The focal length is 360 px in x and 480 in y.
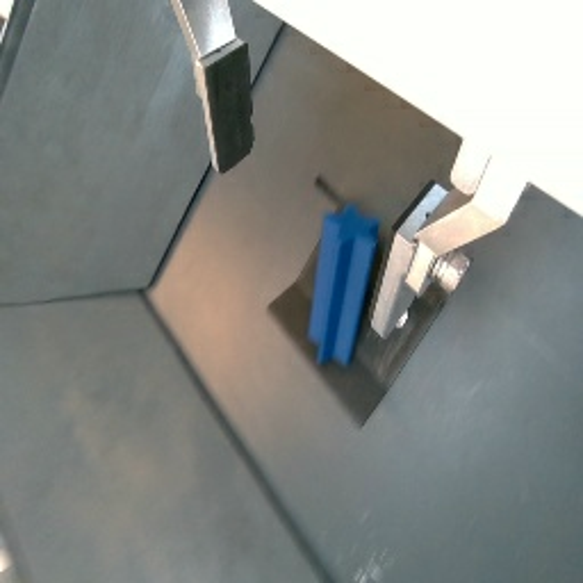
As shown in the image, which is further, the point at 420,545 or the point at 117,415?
the point at 117,415

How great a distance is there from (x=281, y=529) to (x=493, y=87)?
1.181 ft

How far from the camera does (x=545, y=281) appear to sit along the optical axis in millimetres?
281

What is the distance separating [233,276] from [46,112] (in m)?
0.234

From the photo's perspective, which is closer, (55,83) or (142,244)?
(55,83)

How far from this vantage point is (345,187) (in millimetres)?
353

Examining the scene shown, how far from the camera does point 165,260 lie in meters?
0.451

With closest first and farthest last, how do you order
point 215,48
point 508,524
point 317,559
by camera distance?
point 215,48 → point 508,524 → point 317,559

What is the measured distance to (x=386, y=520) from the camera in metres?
0.326

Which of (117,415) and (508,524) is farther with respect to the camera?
(117,415)

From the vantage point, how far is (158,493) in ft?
1.173

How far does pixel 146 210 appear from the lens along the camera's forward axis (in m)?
0.422

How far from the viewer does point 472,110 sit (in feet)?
0.210

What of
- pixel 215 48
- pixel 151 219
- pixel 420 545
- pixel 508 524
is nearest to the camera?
pixel 215 48

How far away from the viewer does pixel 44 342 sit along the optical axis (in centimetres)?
41.4

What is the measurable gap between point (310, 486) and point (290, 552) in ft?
0.164

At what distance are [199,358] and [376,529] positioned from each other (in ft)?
0.773

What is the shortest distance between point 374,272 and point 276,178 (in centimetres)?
13.3

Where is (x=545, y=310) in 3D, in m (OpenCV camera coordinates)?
(0.207, 0.012, 0.280)

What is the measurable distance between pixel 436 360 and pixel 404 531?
0.394ft

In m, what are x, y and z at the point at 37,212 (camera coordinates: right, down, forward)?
(-0.283, -0.068, 0.403)

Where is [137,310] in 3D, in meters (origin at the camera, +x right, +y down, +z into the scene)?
(-0.188, 0.019, 0.452)

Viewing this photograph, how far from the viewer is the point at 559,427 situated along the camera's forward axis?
27.4 cm
